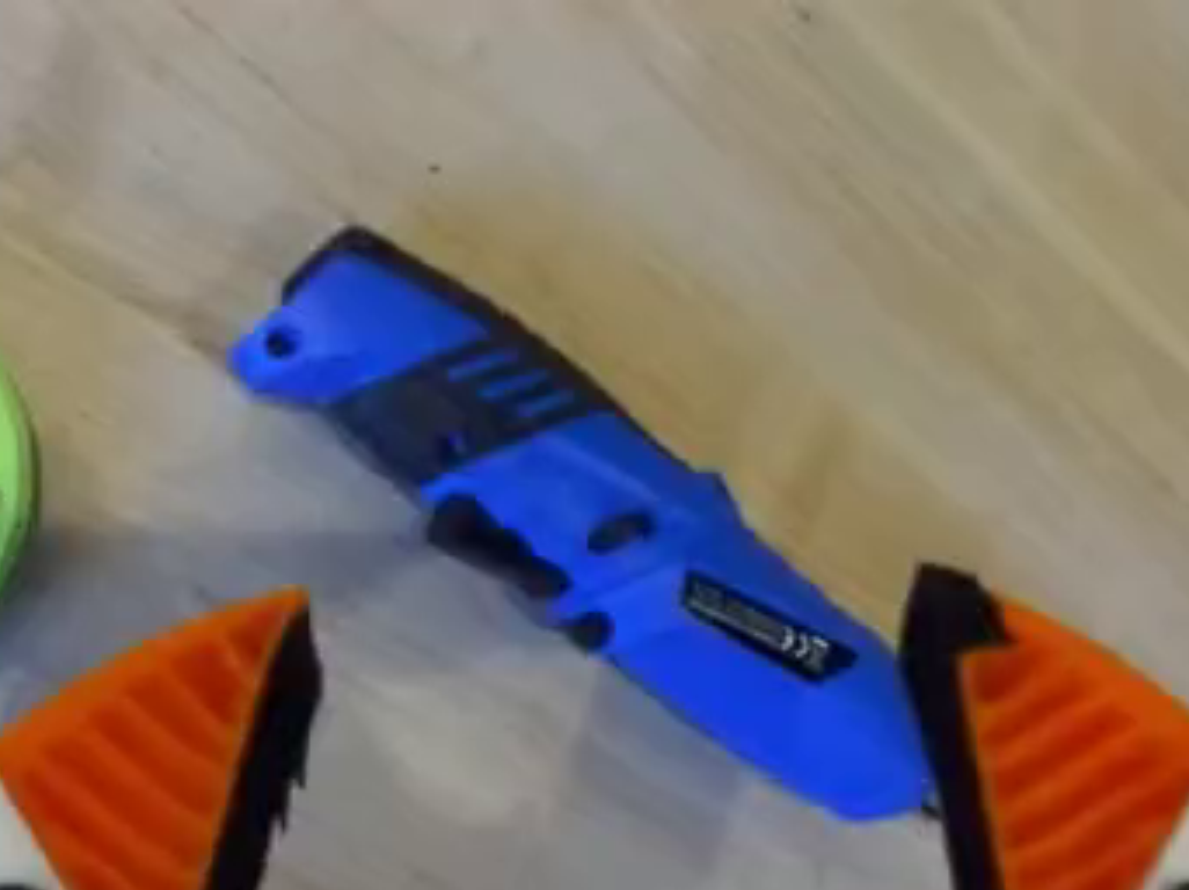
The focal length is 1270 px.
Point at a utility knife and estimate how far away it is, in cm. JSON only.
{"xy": [578, 523], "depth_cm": 28.7}
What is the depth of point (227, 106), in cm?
29.4
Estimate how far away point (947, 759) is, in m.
0.152
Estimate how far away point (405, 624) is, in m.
0.307
